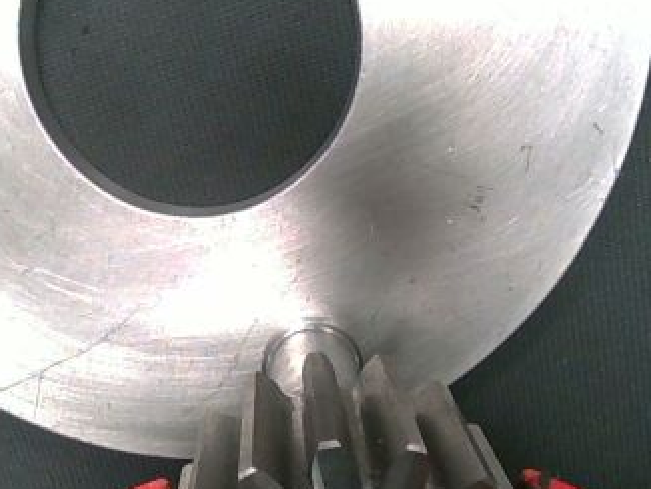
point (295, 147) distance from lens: 12.6 cm
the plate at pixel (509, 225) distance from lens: 12.7 cm
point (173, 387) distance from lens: 12.9 cm
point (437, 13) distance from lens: 11.8 cm
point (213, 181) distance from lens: 12.7 cm
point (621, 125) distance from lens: 12.4 cm
